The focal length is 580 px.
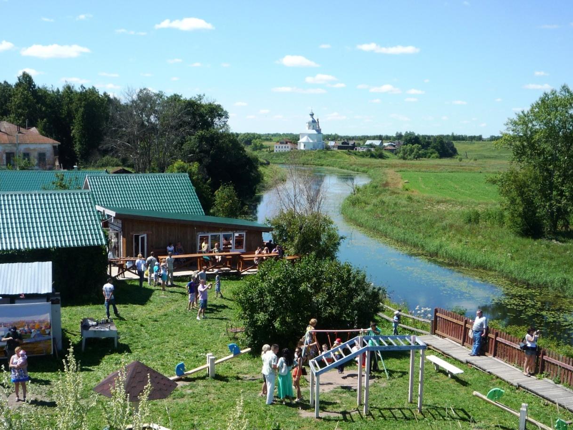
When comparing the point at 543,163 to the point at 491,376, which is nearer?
the point at 491,376

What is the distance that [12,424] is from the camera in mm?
6773

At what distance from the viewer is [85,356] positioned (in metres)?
16.0

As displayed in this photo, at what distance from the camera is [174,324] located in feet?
63.6

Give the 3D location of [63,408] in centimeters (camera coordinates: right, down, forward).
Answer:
(-263, 228, 681)

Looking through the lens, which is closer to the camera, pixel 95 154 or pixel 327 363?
pixel 327 363

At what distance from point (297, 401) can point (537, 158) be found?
38936 millimetres

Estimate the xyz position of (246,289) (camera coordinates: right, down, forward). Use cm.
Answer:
(-125, 235, 1814)

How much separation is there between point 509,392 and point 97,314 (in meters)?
13.4

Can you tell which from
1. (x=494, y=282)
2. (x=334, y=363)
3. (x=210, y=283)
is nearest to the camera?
(x=334, y=363)

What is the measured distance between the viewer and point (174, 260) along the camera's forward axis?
87.2ft

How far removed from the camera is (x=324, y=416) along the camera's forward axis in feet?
41.7

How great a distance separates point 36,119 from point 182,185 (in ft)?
169

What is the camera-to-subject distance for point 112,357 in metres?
16.0

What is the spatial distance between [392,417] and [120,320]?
1034 centimetres

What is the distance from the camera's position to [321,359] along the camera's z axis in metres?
14.7

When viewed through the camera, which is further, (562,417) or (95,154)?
(95,154)

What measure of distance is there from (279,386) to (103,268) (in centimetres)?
1165

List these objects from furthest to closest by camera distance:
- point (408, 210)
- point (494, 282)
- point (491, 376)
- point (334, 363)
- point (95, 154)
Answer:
point (95, 154) > point (408, 210) > point (494, 282) > point (491, 376) > point (334, 363)

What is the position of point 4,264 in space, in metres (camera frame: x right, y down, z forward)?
(-8.62, 1.52, 17.70)

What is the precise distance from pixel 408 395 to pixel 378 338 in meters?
1.66

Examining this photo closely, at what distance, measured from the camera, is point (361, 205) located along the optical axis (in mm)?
58720

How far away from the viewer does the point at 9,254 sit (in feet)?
69.6
